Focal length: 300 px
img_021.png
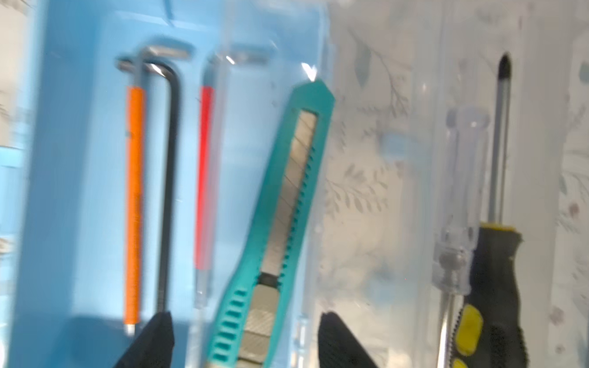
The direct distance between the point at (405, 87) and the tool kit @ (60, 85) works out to 25.8 centimetres.
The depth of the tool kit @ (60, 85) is 15.0 centimetres.
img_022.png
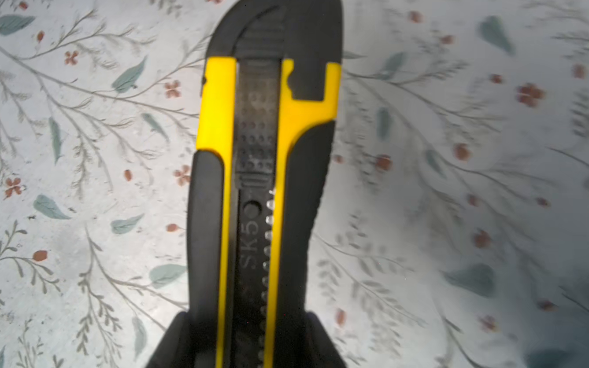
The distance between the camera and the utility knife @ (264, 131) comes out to 7.7 centimetres.
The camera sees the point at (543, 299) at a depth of 22.4 centimetres.
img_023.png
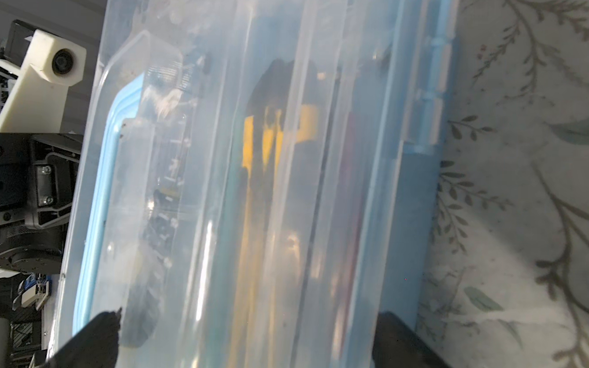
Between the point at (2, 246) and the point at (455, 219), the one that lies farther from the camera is the point at (2, 246).
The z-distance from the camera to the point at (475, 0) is 15.4 centimetres.
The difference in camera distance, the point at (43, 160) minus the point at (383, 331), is 9.5 centimetres.
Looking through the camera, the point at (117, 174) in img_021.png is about 20.3 centimetres away.
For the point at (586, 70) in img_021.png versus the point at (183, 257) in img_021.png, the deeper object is the point at (586, 70) in img_021.png.
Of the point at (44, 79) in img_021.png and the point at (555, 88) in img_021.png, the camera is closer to the point at (44, 79) in img_021.png.
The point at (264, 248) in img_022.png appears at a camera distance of 8.1 centimetres.
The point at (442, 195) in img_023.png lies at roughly 15.7 centimetres from the camera.
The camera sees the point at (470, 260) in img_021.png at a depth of 14.0 centimetres.
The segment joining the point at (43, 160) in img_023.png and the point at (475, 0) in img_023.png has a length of 28.0 centimetres.
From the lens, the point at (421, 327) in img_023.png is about 15.9 centimetres away.
